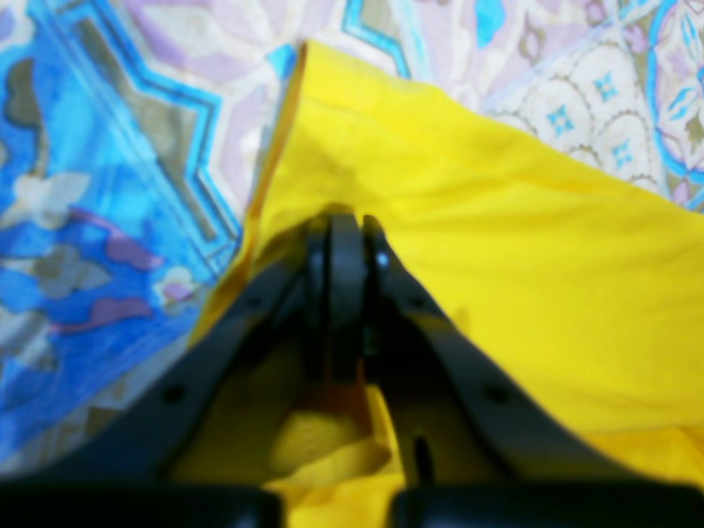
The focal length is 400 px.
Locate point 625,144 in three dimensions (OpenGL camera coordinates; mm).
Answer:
(110, 48, -162)

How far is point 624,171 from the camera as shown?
164mm

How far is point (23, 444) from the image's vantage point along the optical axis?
0.297 ft

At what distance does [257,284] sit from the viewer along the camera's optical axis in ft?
0.293

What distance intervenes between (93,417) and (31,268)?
0.038m

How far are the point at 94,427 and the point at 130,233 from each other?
0.048 metres

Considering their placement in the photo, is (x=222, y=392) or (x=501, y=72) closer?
(x=222, y=392)

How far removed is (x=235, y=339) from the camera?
73 millimetres

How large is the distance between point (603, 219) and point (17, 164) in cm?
17.4

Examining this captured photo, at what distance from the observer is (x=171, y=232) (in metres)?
0.098

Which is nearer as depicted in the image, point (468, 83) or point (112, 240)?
point (112, 240)

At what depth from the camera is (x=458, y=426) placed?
0.064 metres

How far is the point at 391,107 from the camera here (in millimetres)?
112

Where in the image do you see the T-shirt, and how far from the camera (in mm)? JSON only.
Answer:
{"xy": [564, 295], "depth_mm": 148}

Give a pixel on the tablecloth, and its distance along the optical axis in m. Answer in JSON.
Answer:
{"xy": [15, 221], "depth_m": 0.086}

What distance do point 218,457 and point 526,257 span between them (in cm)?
11.5

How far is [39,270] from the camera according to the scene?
0.291ft

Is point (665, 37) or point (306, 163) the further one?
point (665, 37)

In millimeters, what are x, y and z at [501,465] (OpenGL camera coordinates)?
(20, -27, -53)
